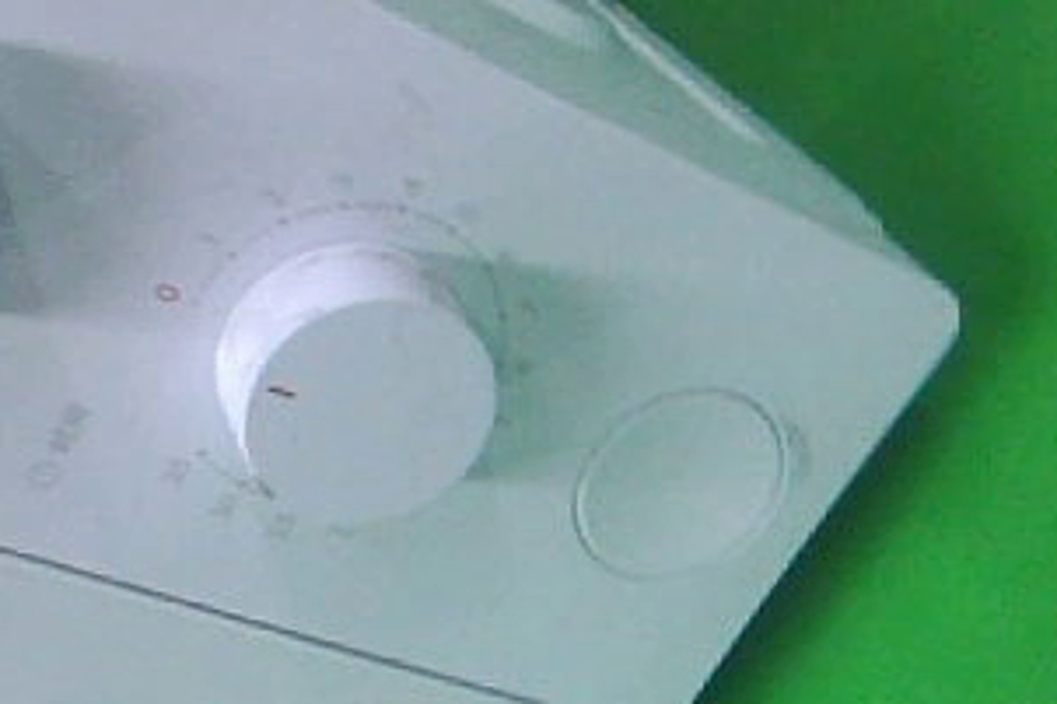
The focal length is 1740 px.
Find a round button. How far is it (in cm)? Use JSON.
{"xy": [680, 481], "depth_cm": 26.8}
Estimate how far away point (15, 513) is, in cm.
24.3
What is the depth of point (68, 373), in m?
0.23
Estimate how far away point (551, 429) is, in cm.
25.7
